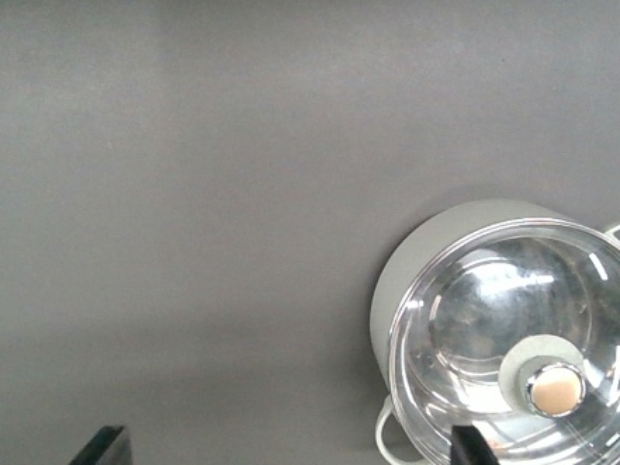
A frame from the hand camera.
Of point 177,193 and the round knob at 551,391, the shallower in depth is the round knob at 551,391.
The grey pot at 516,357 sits 42 cm from the camera.
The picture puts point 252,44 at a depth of 54 cm.
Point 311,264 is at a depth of 58 cm.
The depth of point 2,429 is 61 cm.
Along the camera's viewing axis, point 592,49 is 54 cm out.
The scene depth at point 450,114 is 55 cm.
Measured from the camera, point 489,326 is 55 cm away.
